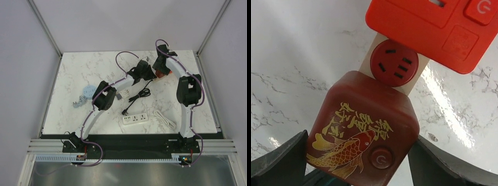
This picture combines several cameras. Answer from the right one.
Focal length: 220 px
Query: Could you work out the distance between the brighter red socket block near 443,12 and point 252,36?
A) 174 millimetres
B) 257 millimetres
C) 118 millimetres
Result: A
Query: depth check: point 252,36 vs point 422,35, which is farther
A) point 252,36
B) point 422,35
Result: A
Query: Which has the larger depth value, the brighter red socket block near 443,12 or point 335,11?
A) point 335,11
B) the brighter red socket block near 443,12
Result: A
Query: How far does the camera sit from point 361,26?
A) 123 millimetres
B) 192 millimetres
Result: B
